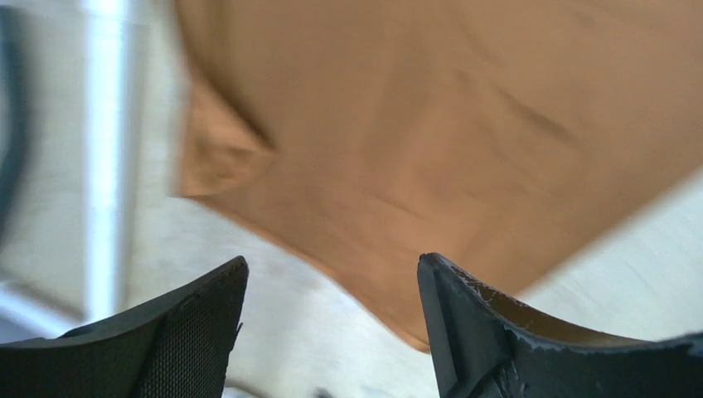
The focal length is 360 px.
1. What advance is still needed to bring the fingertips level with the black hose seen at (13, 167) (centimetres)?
19.2 cm
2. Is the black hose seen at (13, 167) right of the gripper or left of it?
Left
